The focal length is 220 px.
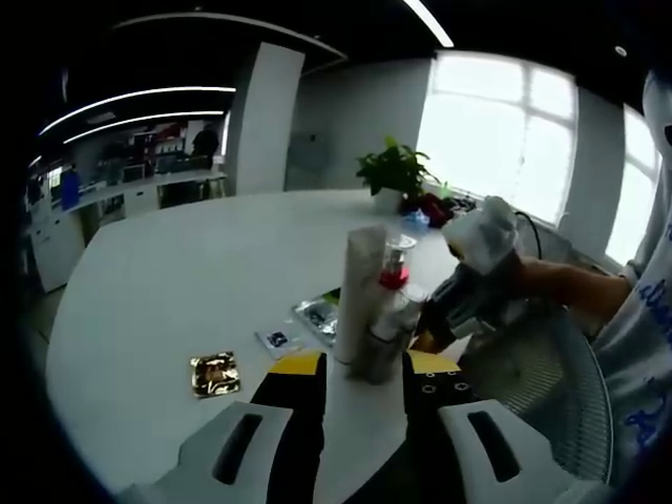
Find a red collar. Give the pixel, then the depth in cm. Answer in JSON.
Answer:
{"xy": [394, 271], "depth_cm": 22.5}

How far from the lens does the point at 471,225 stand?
0.198 meters

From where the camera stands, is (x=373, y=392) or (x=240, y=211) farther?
(x=240, y=211)

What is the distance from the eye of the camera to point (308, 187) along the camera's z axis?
3.249 m

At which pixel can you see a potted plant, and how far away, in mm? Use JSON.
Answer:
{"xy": [390, 173], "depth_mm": 954}

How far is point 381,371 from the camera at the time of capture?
0.234 metres

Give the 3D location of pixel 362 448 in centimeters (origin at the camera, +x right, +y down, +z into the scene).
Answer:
(0.5, 18.9, 16.2)

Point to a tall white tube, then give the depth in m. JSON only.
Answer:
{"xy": [357, 289], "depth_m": 0.187}

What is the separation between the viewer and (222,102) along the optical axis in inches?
137.61

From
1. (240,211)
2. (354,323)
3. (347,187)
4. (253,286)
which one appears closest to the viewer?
(354,323)

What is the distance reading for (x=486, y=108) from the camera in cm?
159.0

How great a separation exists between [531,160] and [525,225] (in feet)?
3.248

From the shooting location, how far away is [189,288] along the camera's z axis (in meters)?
0.328

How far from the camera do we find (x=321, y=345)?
0.287 metres

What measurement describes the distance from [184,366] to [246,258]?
306 mm

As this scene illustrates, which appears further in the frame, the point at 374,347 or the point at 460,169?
the point at 460,169

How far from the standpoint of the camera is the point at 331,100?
2.616 metres

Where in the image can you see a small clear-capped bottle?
(382,334)

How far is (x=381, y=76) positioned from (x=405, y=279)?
3.000m

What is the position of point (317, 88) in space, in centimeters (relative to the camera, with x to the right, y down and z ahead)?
(-63.3, -266.0, 268.0)

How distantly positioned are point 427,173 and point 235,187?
235.1 cm

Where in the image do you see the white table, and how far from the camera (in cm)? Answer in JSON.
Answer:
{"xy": [189, 284], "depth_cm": 33.8}
